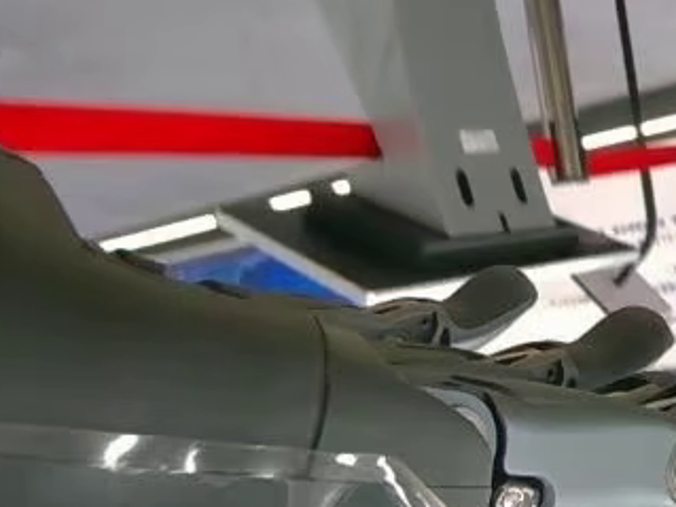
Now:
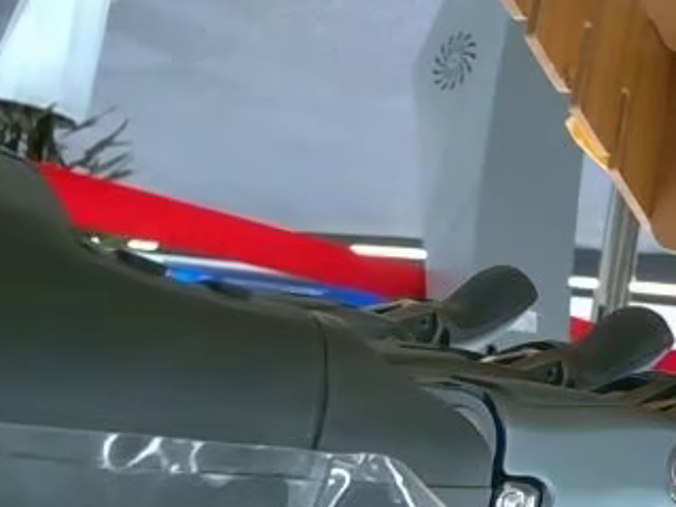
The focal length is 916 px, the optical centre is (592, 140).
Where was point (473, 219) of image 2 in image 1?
[401, 70]
